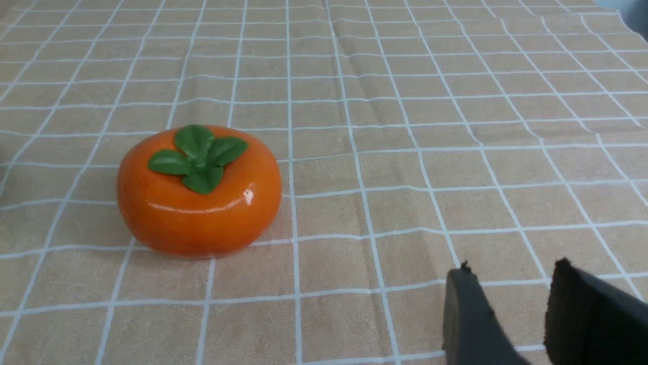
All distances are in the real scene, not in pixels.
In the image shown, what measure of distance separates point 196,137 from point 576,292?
21.6cm

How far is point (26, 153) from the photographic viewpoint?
0.34 metres

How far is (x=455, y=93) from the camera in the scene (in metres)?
0.41

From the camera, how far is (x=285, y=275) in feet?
0.86

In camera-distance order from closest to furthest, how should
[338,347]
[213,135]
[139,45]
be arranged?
[338,347]
[213,135]
[139,45]

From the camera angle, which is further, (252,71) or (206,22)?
(206,22)

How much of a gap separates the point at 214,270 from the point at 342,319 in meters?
0.08

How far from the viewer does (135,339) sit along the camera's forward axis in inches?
9.14

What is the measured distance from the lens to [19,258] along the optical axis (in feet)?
0.88

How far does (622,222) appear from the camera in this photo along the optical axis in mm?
298

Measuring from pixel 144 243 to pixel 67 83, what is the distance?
244mm

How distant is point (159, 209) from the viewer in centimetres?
23.3

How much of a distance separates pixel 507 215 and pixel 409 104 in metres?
0.14

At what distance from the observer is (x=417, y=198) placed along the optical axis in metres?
0.31

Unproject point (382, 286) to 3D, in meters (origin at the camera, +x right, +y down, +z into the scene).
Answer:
(0.027, 0.054, 0.259)

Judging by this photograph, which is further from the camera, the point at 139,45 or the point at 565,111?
the point at 139,45

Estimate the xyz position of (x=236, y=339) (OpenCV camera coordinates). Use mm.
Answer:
(-49, 75, 234)

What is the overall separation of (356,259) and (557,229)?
0.429ft

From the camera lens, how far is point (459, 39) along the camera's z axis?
1.605 feet

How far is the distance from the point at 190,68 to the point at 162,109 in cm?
7.0

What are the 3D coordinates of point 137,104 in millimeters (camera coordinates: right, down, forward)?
(-166, -73, 390)

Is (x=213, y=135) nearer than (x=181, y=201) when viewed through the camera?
No

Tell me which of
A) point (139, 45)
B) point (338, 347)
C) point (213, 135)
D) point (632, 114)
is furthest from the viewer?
point (139, 45)
